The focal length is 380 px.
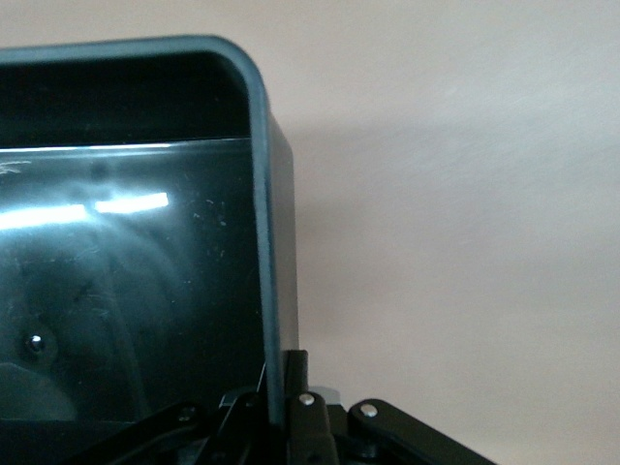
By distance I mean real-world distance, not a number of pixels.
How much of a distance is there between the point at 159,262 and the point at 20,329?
0.341 ft

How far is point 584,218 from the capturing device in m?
0.272

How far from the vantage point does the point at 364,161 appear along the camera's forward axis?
0.290 metres

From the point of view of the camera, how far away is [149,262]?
0.702 feet

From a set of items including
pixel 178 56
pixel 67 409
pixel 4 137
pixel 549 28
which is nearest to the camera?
pixel 178 56

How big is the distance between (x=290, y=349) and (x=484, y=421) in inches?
9.45

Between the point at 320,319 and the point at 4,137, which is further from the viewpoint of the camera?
the point at 320,319

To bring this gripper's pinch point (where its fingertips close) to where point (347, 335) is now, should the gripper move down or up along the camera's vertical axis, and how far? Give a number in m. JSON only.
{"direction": "down", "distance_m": 0.024}

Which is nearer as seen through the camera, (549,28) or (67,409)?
(67,409)

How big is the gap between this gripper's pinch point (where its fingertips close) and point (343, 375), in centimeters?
16.6

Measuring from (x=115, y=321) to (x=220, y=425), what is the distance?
147mm

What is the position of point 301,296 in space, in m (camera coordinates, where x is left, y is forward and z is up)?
(0.009, 0.311, -0.052)

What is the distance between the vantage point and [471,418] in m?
0.303

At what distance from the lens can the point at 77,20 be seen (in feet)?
1.009

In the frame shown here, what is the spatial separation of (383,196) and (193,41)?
8.74 inches

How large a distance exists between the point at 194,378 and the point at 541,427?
27.2 cm

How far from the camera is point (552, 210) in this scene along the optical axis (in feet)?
0.899

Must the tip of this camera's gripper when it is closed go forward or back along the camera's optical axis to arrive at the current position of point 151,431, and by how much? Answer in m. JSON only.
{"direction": "back", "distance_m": 0.062}

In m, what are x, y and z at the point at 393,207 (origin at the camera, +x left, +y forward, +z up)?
(-0.063, 0.291, 0.020)

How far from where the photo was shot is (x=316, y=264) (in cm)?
30.6

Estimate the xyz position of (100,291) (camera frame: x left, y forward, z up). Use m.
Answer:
(0.126, 0.221, -0.034)

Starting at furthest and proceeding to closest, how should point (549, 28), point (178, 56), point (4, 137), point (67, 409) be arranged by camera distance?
point (549, 28) > point (67, 409) > point (4, 137) > point (178, 56)

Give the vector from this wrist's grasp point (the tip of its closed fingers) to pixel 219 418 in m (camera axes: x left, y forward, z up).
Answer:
(0.018, -0.048, 0.002)

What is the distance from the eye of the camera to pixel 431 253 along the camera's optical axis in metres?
0.291

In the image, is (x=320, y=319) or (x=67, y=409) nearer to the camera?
(x=67, y=409)

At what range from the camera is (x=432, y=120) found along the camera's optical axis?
27.8 centimetres

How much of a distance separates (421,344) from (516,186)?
142 mm
